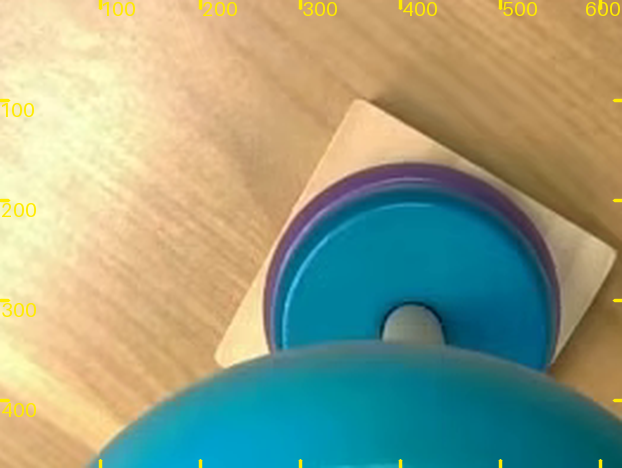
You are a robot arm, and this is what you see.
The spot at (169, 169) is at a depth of 28 cm.
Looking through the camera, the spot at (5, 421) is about 29 cm away.
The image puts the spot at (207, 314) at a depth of 28 cm.
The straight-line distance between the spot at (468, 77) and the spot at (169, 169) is 9 cm.
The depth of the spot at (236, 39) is 27 cm.
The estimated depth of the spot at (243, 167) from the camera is 27 cm.
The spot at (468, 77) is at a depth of 26 cm.
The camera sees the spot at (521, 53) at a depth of 26 cm.
